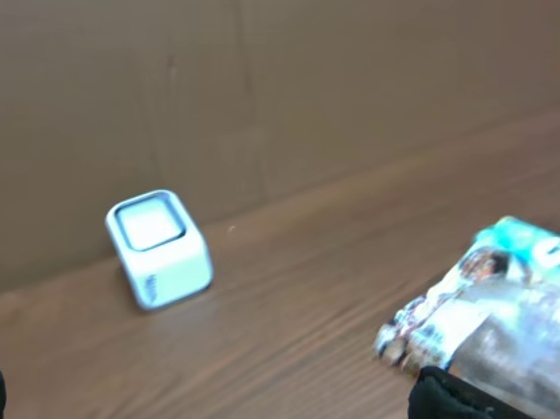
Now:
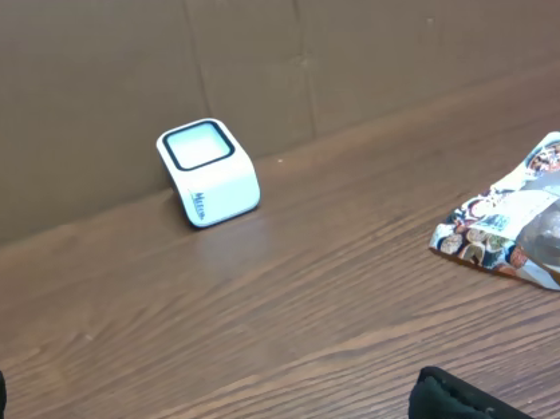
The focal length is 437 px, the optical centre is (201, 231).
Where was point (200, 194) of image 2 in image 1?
[153, 276]
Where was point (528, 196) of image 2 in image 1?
[461, 309]
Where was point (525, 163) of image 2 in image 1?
[459, 266]
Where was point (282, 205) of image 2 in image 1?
[233, 285]
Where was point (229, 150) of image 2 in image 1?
[182, 229]
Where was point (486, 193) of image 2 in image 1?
[426, 296]
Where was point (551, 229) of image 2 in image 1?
[483, 349]
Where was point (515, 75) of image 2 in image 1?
[446, 146]
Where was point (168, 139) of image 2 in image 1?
[119, 214]
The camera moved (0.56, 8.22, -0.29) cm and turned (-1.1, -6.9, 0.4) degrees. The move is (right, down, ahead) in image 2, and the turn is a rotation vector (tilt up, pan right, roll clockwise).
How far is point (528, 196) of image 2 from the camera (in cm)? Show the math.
In image 1: (461, 309)
Lens distortion: small
Without the rotation = (461, 309) rotated by (1.1, 6.9, -0.4) degrees = (538, 304)
Disparity in y = 304 − 196 = 108 px
Pixels from centre = 304 − 231 = 73 px
Depth = (focal length × move down − pixels from centre × move ahead) / disparity = (437 × 8.22 − 73 × (-0.29)) / 108 = (3592.14 − (-21.17)) / 108 = 3613.31 / 108 = 33.5 cm
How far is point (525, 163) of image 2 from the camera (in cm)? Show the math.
In image 1: (459, 266)
Lens distortion: small
Without the rotation = (459, 266) rotated by (1.1, 6.9, -0.4) degrees = (536, 258)
Disparity in y = 258 − 163 = 95 px
Pixels from centre = 258 − 231 = 27 px
Depth = (focal length × move down − pixels from centre × move ahead) / disparity = (437 × 8.22 − 27 × (-0.29)) / 95 = (3592.14 − (-7.83)) / 95 = 3599.97 / 95 = 37.9 cm
